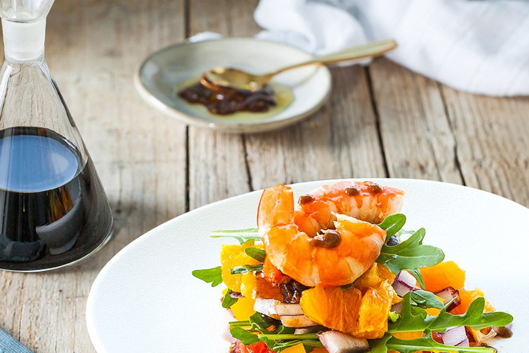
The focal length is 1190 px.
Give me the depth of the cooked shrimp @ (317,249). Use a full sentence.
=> From the viewpoint of this photo, the cooked shrimp @ (317,249) is 51.6 centimetres away.
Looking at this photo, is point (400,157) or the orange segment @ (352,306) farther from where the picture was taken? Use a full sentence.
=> Between point (400,157) and the orange segment @ (352,306), the one lying at greater depth is point (400,157).
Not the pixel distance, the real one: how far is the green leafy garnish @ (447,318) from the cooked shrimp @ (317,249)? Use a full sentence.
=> The straight-line distance between the green leafy garnish @ (447,318) and the cooked shrimp @ (317,249) is 6.8 centimetres.
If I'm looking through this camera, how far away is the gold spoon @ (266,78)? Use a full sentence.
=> Measured from the camera, the gold spoon @ (266,78) is 81.7 centimetres away.
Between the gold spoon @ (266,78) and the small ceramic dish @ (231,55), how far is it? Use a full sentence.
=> Measured in 3D, the distance from the small ceramic dish @ (231,55) to the gold spoon @ (266,78) is 4.5 centimetres.
